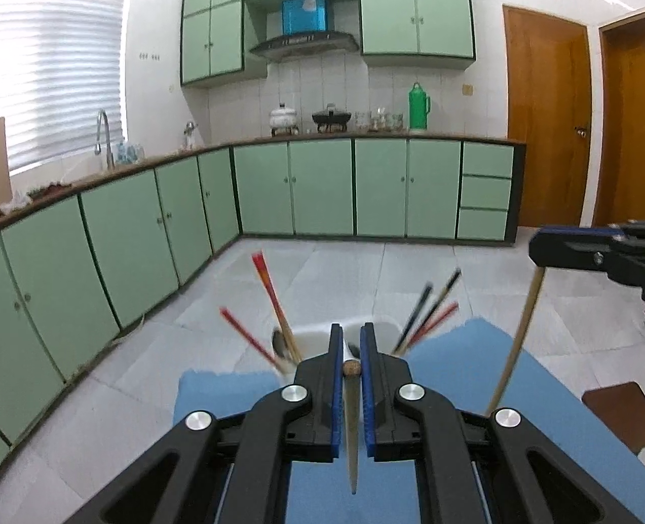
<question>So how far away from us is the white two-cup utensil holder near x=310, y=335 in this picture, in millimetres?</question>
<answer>358 millimetres</answer>
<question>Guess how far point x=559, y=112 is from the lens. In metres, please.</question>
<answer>1.867 metres</answer>
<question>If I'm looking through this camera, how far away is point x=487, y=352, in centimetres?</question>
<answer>45.3 centimetres</answer>
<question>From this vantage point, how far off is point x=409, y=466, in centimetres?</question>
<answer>29.5 centimetres</answer>
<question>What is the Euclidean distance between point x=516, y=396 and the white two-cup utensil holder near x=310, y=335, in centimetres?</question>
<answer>31.1 centimetres</answer>
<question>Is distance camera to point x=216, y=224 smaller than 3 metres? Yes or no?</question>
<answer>yes</answer>
